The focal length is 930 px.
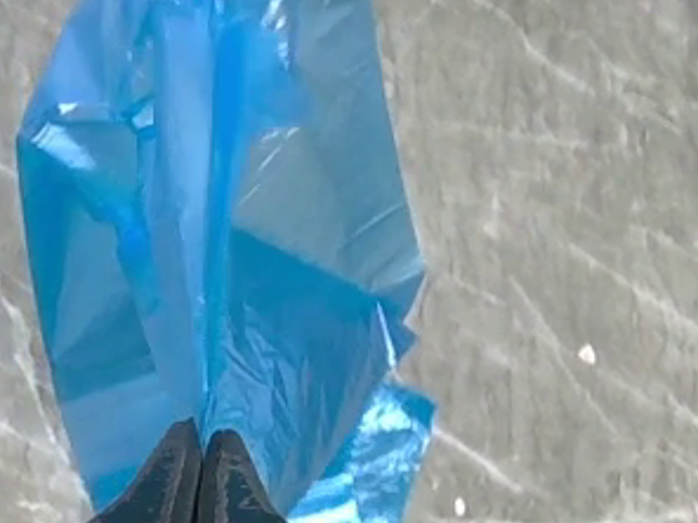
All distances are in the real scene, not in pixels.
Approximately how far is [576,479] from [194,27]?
36.2 cm

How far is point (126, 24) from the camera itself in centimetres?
17.1

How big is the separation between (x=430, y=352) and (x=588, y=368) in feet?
0.28

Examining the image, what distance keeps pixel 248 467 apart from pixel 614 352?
398mm

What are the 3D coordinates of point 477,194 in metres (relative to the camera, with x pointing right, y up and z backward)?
(0.066, 0.034, -0.498)

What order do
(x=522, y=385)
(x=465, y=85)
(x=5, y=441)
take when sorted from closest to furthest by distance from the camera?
(x=5, y=441) → (x=522, y=385) → (x=465, y=85)

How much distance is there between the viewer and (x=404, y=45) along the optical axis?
0.51 metres

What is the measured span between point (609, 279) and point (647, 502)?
117mm

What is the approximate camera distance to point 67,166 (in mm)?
175

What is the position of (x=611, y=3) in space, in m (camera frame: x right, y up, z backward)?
(0.149, 0.147, -0.561)

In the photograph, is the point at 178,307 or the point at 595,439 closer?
the point at 178,307

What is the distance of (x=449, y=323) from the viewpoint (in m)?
0.47

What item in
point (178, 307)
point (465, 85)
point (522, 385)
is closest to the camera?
point (178, 307)

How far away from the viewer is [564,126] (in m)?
0.53

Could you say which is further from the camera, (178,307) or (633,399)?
(633,399)

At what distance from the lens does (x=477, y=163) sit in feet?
1.65

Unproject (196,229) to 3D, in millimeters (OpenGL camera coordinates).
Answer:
(-26, 5, -155)

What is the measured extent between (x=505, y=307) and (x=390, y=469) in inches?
4.19

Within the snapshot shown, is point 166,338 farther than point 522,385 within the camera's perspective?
No

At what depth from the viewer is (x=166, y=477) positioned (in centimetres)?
11.5

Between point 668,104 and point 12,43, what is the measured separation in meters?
0.36

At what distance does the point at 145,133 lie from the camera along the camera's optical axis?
16.7cm

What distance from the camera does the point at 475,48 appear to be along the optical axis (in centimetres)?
52.6
